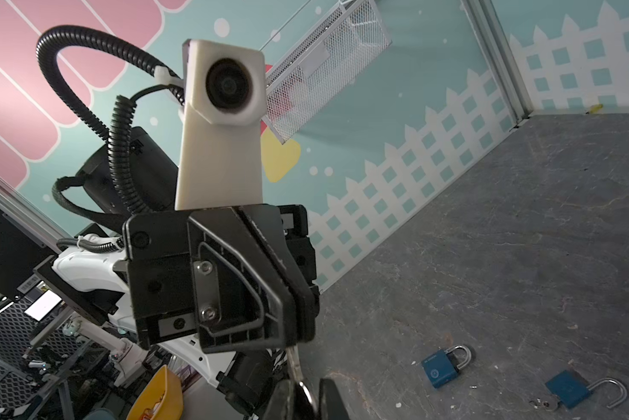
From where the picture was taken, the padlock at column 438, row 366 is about 15in away.
